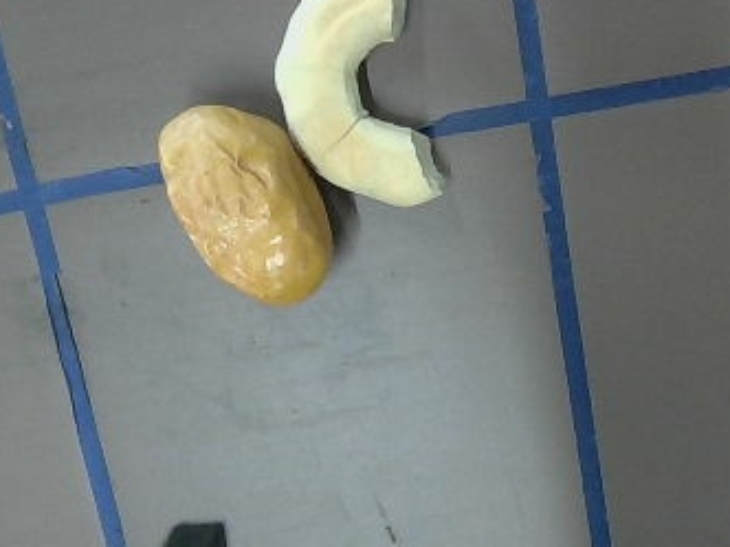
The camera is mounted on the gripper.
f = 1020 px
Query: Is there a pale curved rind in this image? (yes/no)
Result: yes
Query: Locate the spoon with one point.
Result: no spoon visible
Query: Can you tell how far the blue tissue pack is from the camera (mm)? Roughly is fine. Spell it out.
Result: no blue tissue pack in view
